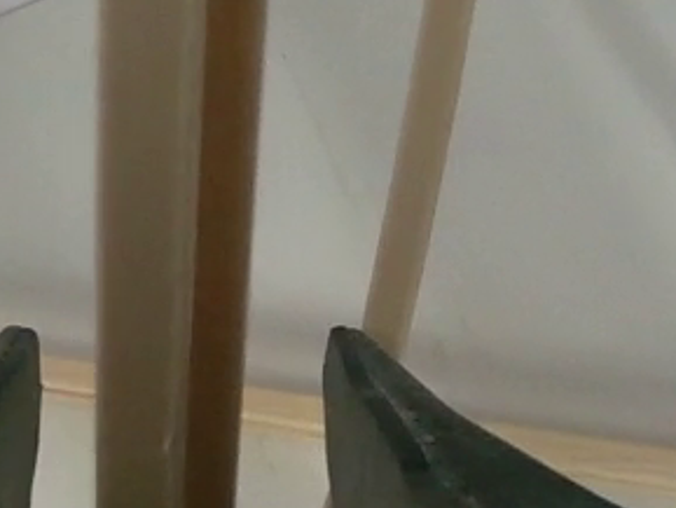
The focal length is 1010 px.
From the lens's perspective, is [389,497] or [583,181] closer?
[389,497]

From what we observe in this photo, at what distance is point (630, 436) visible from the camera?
457mm

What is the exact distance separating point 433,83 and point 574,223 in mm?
96

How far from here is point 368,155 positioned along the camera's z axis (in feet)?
1.675

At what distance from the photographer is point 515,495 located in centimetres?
9.0

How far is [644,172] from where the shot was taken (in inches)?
19.72

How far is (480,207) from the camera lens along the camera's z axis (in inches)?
19.63

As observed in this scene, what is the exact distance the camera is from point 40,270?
0.498m

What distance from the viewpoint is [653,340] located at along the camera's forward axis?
0.474 m

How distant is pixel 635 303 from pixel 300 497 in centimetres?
17.5

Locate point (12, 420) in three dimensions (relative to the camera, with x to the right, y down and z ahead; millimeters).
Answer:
(-39, 20, 116)

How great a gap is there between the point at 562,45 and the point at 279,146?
151mm

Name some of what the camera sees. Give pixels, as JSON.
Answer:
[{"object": "beige hanger bar", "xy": [167, 19]}]

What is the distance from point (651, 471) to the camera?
0.441 meters

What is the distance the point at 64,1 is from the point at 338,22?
0.155 metres

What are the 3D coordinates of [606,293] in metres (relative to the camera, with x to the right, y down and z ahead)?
(0.120, 0.018, 0.482)

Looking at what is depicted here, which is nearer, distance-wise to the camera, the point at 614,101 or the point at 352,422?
the point at 352,422
